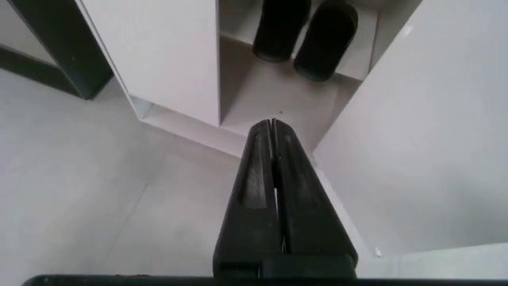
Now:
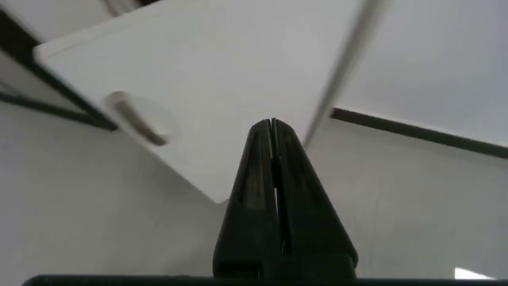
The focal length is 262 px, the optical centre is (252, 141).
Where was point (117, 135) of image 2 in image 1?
[93, 104]
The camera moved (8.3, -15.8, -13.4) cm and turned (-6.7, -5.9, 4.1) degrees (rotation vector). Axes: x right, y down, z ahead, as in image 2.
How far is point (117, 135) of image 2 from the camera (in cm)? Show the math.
In image 1: (93, 104)
Lens distortion: small
Without the rotation = (93, 104) rotated by (6.7, 5.9, -4.1) degrees = (122, 85)
Disparity in y = 85 - 135 = -50 px
Pixels from centre = 85 - 141 = -56 px
Depth = (focal length * move down - pixels from centre * move ahead) / disparity = (262 * (-15.8) - (-56) * (-13.4)) / (-50) = (-4139.6 - 750.4) / (-50) = -4890 / (-50) = 97.8 cm
